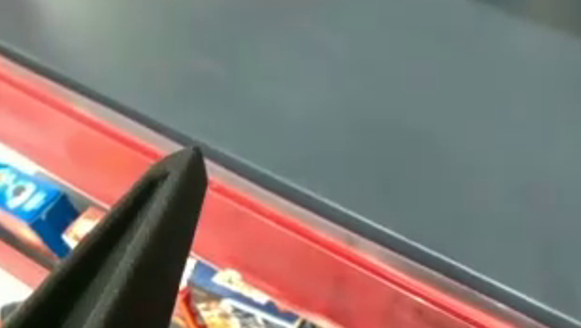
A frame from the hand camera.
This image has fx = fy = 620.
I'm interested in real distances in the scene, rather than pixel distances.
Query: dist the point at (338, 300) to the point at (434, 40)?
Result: ~165 millimetres
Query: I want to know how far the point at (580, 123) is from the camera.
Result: ~305 millimetres
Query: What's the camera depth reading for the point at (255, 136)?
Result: ~323 millimetres
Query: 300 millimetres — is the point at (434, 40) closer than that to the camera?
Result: No
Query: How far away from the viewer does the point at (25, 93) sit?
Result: ~385 millimetres
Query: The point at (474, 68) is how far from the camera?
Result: ~341 millimetres
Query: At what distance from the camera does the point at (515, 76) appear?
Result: ~333 millimetres
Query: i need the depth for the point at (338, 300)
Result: ~304 millimetres
